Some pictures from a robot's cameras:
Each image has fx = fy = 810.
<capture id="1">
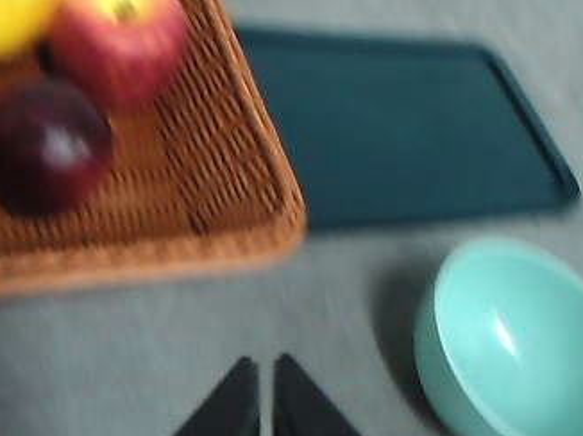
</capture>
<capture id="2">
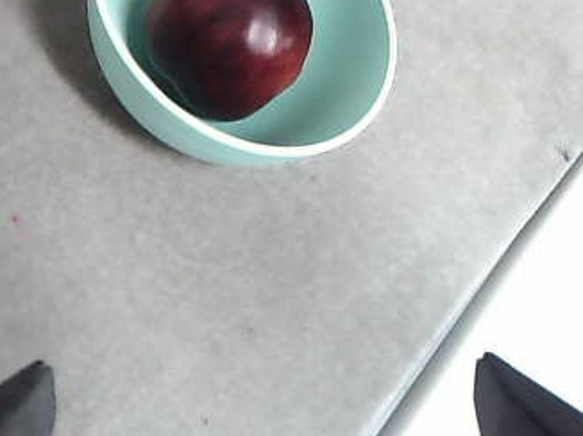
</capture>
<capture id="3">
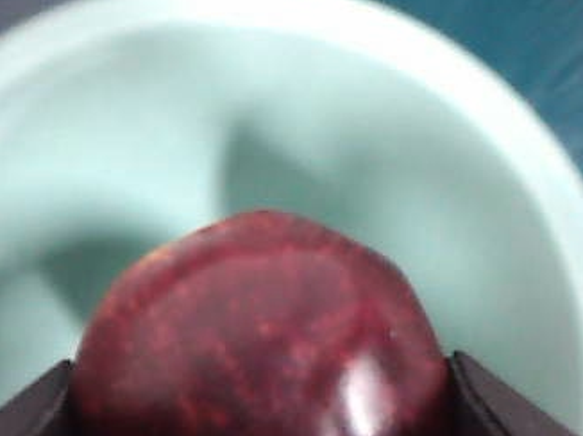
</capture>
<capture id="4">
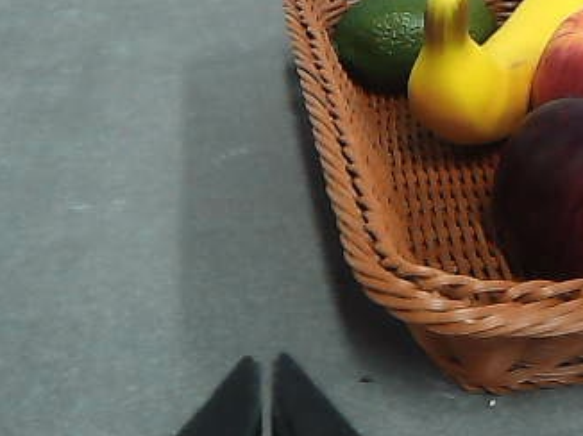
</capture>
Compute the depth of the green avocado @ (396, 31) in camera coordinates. 15.9 in
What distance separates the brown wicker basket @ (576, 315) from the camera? 8.6 in
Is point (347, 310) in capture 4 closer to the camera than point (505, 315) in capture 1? yes
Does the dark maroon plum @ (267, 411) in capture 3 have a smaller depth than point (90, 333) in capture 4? yes
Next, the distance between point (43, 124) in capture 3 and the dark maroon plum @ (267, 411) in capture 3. 2.8 in
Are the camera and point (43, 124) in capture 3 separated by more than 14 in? no
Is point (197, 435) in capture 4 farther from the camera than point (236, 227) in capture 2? no
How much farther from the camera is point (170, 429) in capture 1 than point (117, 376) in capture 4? 3.2 in
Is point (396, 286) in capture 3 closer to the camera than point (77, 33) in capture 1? yes
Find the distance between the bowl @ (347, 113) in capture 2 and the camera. 12.1 in
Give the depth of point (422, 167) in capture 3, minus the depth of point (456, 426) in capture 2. -7.5 in
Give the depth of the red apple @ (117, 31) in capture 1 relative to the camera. 15.1 in
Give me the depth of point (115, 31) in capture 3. 5.2 in
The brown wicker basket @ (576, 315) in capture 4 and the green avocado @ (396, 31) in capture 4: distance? 8.7 in
